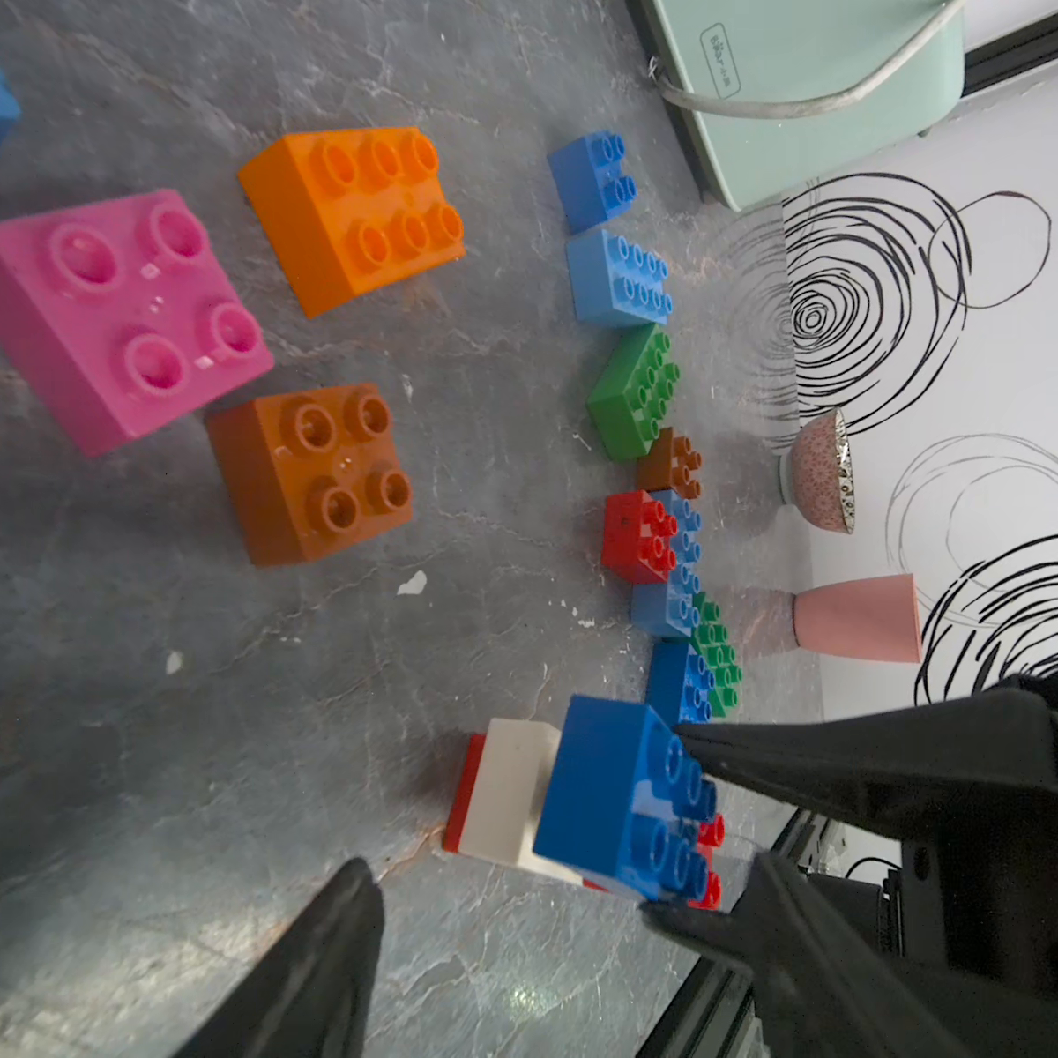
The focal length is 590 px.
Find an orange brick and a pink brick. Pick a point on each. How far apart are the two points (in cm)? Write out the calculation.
Orange brick: pixel (346, 192), depth ≈ 13.6 cm
Pink brick: pixel (99, 292), depth ≈ 8.9 cm
Gap in the image plane ≈ 4.5 cm
Depth gap = 13.6 − 8.9 = 4.7 cm
Straight-line distance = √(gap in the image plane² + depth gap²) = √(4.5² + 4.7²) = 6.5 cm
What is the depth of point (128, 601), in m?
0.109
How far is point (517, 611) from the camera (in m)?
0.209
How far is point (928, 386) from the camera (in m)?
0.690
